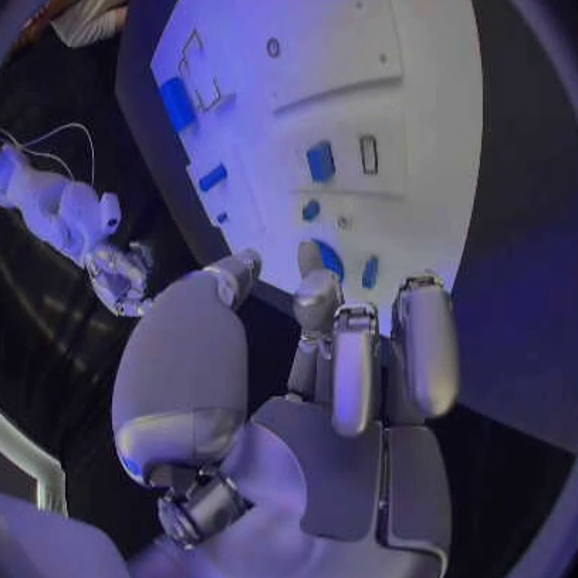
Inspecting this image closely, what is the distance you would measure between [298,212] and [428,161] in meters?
0.135

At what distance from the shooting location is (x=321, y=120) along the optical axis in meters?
0.124

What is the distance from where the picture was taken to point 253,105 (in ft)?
0.481

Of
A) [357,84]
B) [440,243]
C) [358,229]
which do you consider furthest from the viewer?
[358,229]

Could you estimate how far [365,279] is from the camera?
0.561ft

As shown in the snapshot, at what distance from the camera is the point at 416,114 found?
0.086 meters

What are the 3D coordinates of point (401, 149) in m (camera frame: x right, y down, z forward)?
(0.076, -0.074, 0.105)

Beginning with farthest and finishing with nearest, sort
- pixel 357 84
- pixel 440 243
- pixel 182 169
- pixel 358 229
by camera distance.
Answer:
pixel 182 169
pixel 358 229
pixel 440 243
pixel 357 84

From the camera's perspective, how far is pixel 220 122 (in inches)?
7.21

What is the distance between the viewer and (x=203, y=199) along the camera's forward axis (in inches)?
12.21

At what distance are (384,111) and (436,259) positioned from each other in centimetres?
10.7

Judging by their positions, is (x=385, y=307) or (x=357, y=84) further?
(x=385, y=307)

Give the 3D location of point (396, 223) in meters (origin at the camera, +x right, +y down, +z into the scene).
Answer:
(0.091, -0.044, 0.146)

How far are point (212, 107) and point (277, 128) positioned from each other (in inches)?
3.02

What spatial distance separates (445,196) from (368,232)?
0.074m

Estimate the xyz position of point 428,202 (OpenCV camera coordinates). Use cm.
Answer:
(10.4, -5.1, 11.8)

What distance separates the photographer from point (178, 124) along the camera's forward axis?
0.186 metres

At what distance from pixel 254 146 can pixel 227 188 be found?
0.087 meters

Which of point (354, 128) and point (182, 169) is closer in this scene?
point (354, 128)

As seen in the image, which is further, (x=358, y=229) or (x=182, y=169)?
(x=182, y=169)

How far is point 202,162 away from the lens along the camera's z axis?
0.248 meters

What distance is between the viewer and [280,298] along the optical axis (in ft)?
1.288

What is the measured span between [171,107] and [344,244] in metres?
0.251
